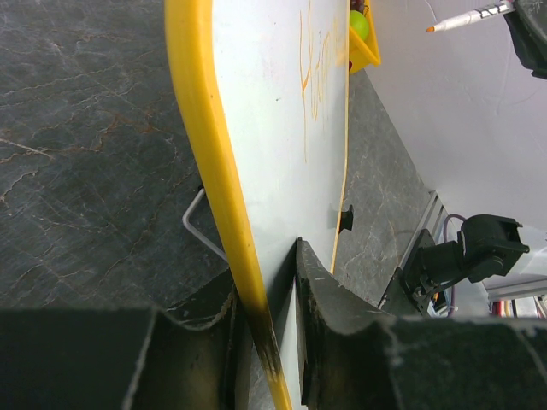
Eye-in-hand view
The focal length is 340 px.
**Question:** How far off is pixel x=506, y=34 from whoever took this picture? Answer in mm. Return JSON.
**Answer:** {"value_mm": 629}

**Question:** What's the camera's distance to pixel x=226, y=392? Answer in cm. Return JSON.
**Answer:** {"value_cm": 8.0}

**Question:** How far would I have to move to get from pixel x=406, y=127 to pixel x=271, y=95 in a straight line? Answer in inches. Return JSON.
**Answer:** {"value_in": 29.6}

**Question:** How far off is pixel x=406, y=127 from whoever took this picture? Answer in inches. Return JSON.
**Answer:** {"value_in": 30.5}

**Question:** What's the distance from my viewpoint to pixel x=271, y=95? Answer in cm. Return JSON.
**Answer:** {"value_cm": 9.9}

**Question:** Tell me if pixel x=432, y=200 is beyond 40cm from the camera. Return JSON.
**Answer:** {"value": true}

